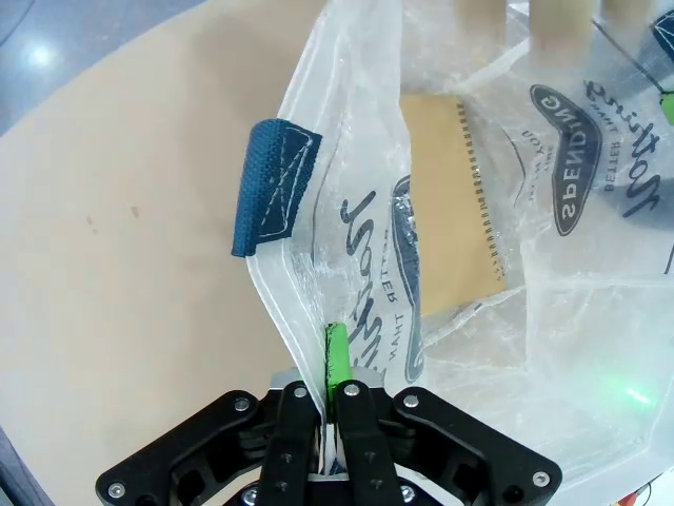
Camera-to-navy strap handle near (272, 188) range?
4.1 inches

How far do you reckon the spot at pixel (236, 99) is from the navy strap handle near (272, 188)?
11.7 inches

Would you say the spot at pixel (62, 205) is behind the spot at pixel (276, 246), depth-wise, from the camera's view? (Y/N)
Y

